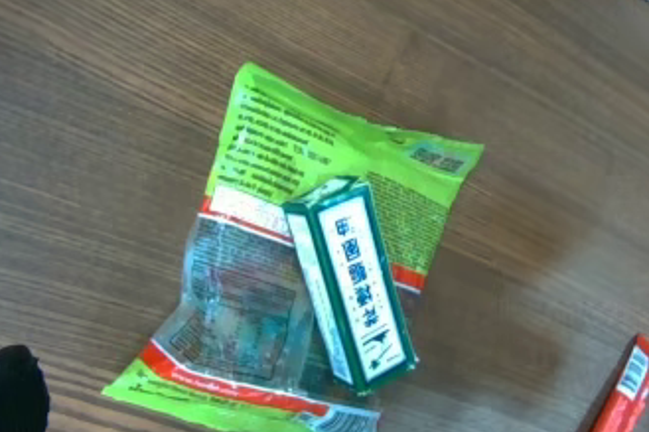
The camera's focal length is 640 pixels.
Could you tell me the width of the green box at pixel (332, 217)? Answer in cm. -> 3.8
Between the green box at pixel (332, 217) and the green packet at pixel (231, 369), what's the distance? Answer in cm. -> 8.0
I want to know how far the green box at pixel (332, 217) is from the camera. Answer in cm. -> 28.4
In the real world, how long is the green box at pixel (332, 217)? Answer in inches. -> 3.8
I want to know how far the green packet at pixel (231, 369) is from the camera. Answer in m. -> 0.282
